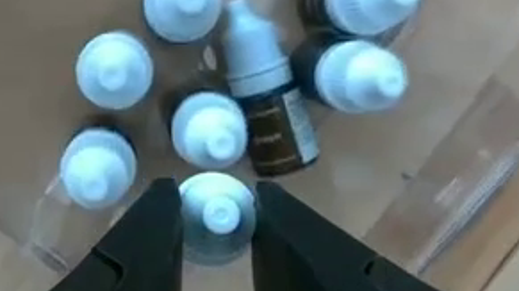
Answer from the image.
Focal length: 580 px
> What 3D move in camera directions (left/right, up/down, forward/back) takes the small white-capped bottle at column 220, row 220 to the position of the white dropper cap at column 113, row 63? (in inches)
0.9 in to the left, 1.1 in up, 1.6 in forward
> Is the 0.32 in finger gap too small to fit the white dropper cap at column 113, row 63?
Yep
